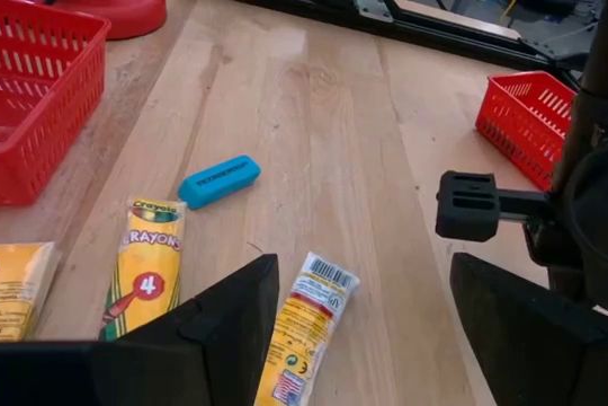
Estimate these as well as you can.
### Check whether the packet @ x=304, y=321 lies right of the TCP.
No

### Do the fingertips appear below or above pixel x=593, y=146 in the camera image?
In the camera image, the fingertips are below pixel x=593, y=146.

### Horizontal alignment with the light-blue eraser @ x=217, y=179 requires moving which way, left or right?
The answer is left.

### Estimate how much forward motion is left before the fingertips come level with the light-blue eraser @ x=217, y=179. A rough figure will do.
6 inches.

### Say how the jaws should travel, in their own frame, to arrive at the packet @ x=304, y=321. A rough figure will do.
Go 1 inch left, 3 inches down and 2 inches forward.

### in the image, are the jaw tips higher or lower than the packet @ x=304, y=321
In the image, the jaw tips appear higher than the packet @ x=304, y=321.

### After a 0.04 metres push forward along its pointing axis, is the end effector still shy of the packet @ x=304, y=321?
Yes

